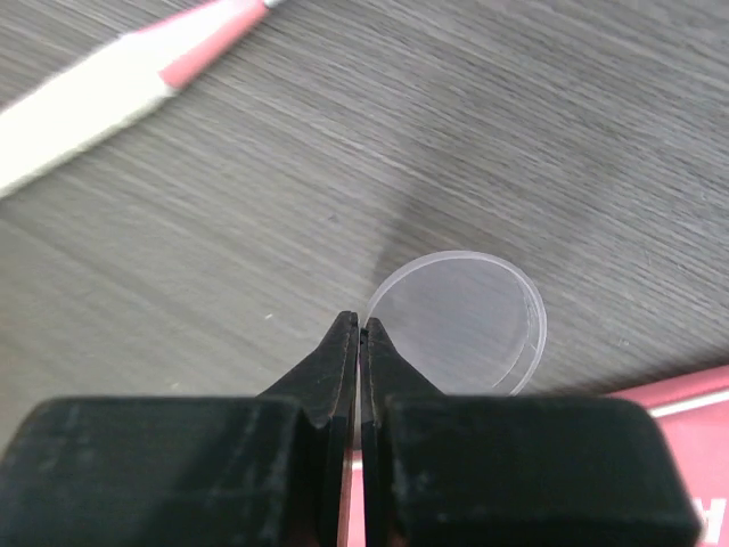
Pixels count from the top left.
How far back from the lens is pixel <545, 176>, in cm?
Roughly 15.7 centimeters.

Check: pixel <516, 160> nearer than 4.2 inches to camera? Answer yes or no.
No

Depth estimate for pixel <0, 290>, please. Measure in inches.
Its depth is about 8.6 inches.

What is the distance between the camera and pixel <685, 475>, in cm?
That's 15.7 centimeters.

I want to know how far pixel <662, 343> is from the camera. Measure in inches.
The camera is 6.3 inches from pixel <662, 343>.

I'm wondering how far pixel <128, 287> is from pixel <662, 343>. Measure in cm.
That's roughly 22.2 centimeters.

